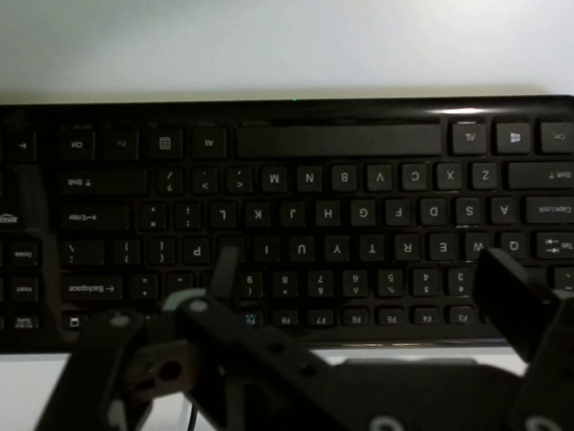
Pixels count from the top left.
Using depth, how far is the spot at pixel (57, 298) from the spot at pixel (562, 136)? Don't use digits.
twenty-eight centimetres
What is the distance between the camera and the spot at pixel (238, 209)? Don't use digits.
twenty-four centimetres
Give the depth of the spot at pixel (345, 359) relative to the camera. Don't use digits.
twenty-five centimetres
